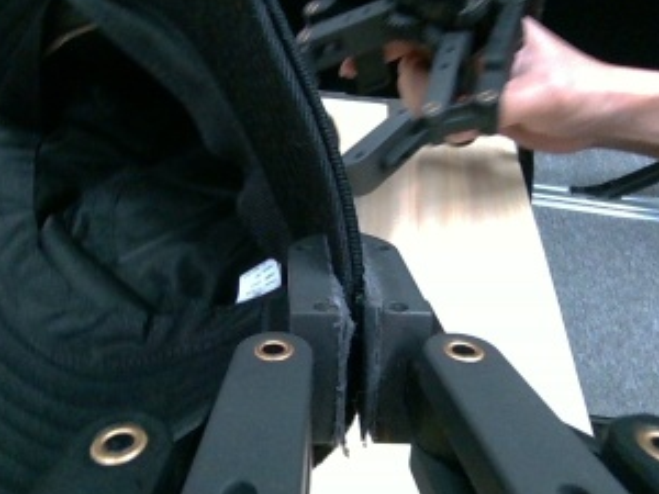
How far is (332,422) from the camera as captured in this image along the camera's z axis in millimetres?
83

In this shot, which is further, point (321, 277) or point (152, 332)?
point (152, 332)

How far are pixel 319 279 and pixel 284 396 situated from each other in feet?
0.104

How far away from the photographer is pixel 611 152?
60.95 inches

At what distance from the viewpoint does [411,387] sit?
81mm

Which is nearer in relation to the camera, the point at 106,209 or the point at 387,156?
the point at 387,156

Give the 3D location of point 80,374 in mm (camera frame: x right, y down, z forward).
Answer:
(-97, 50, 178)

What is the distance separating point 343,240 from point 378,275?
10 millimetres

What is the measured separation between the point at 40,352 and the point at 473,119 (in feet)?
0.655

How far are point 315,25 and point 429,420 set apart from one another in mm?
227

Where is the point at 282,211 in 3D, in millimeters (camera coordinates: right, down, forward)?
(-13, -10, 131)

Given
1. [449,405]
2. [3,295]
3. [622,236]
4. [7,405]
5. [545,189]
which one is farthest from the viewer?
[545,189]

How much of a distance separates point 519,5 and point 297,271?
0.186 meters

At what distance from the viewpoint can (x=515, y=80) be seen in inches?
9.92

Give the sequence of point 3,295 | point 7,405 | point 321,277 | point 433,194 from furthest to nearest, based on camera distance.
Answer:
point 433,194 → point 3,295 → point 7,405 → point 321,277

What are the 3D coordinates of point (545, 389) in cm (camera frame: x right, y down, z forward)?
(10.1, 6.7, 23.1)

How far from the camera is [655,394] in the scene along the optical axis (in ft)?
3.255

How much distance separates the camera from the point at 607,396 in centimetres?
97.7

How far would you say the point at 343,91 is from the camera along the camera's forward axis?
0.429 m

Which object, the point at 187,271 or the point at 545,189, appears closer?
the point at 187,271

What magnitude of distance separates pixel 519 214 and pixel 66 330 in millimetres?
267

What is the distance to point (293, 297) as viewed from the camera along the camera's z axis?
0.085 meters

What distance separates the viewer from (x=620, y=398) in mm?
976
